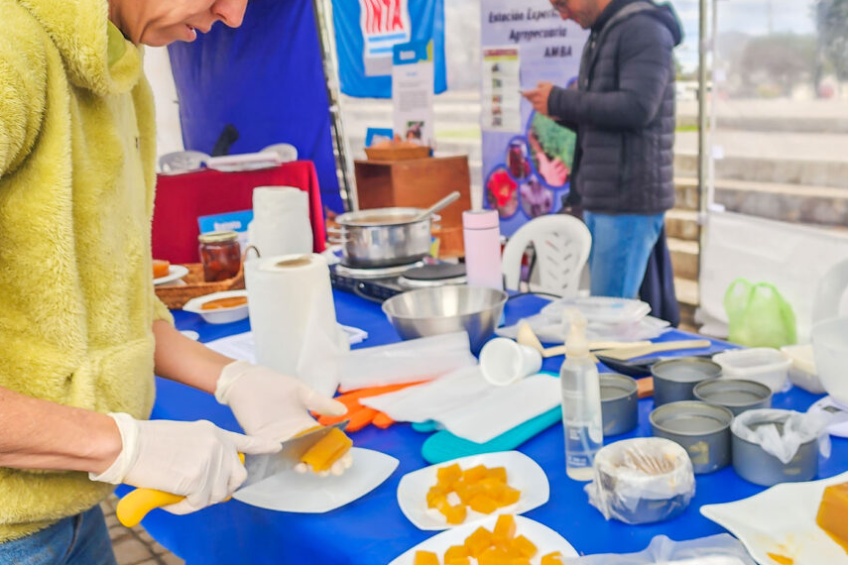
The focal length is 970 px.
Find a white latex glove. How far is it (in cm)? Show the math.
Position in the image: (181, 460)
Edge pixels: (88, 474), (279, 448)
Apparent span = √((279 − 88)² + (474 − 448)²) = 193 px
Actual span ≈ 20.0 cm
Distance = focal length × actual span / apparent span = 970 × 20.0 / 193 = 100.5 cm
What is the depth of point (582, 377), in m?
1.195
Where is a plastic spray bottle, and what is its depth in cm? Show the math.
Position in the image: (579, 401)
Edge pixels: (576, 310), (584, 481)
Apparent span = √((584 − 576)² + (481 − 310)²) = 171 px
Actual span ≈ 21.2 cm
Distance = focal length × actual span / apparent span = 970 × 21.2 / 171 = 120.3 cm
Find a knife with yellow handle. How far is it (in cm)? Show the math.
Position in the image: (252, 465)
Edge pixels: (115, 514), (347, 437)
Apparent span = √((347 − 115)² + (514 − 437)²) = 244 px
Actual span ≈ 29.1 cm
Distance = focal length × actual span / apparent span = 970 × 29.1 / 244 = 115.7 cm
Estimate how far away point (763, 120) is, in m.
3.612
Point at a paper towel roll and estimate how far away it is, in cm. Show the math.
Position in the image: (296, 318)
Edge pixels: (272, 258), (326, 395)
Apparent span = √((326 − 272)² + (395 − 258)²) = 147 px
Actual span ≈ 22.4 cm
Distance = focal length × actual span / apparent span = 970 × 22.4 / 147 = 147.8 cm
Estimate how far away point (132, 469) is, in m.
0.985
